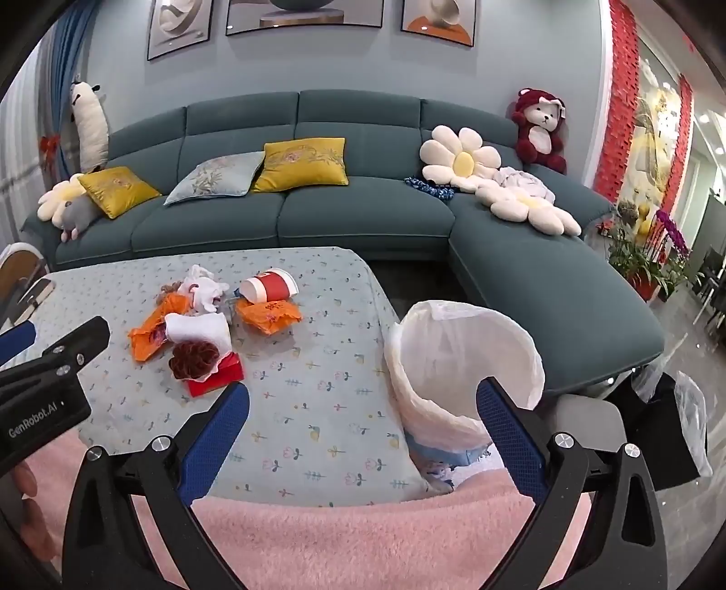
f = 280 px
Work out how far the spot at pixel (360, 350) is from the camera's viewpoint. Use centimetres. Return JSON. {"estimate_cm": 43.0}
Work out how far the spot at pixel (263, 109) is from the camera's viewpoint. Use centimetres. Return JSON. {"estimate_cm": 124.3}
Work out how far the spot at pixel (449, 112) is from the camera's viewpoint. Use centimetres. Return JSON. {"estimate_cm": 135.9}
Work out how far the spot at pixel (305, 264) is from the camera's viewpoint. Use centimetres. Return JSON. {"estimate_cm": 61.2}
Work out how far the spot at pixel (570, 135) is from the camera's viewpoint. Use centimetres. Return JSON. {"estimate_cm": 125.7}
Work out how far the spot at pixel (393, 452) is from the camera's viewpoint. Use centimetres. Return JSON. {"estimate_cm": 30.6}
